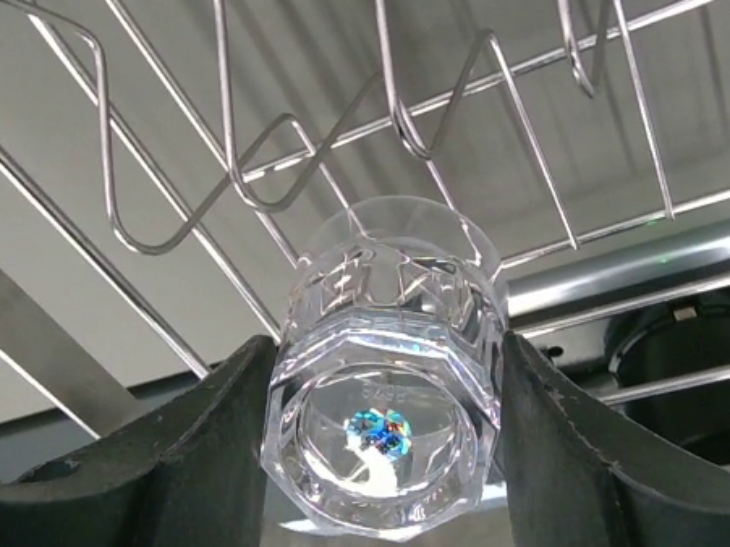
> what is distance of the spot at <572, 390> to the camera
around 10.5 cm
> the spot at <46, 243> further than 10 cm from cam
Yes or no?
yes
> Would the spot at <683, 57> be more than 9 cm from the camera in this shot? Yes or no?
yes
